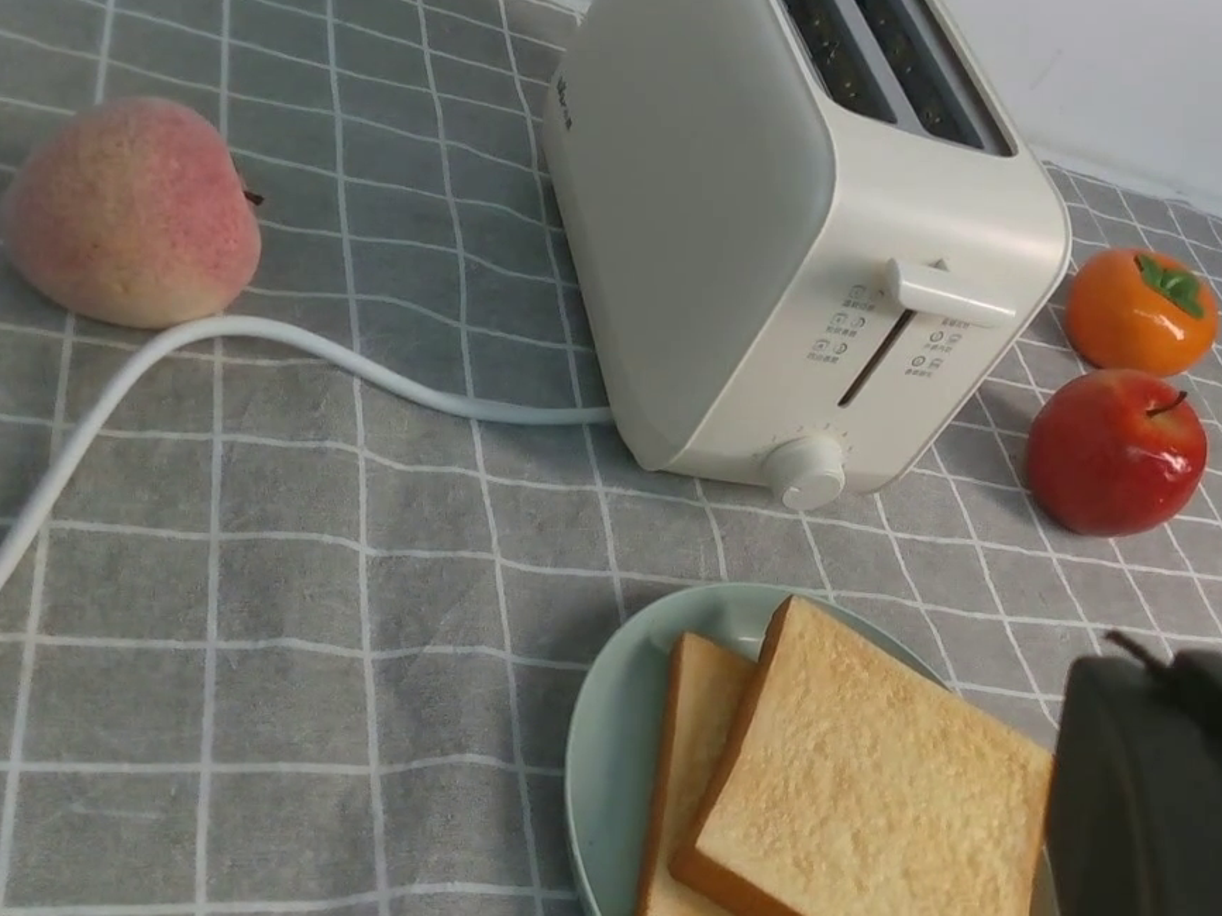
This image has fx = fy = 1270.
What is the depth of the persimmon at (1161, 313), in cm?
69.4
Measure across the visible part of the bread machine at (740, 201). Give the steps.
Actual span ≈ 18.5 cm
Opposite edges: (569, 246), (1015, 130)
Span in the image = √((1015 - 569)² + (246 - 130)²) = 461 px
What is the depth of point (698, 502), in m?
0.524
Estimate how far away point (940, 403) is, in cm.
48.7
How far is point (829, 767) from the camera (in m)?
0.403
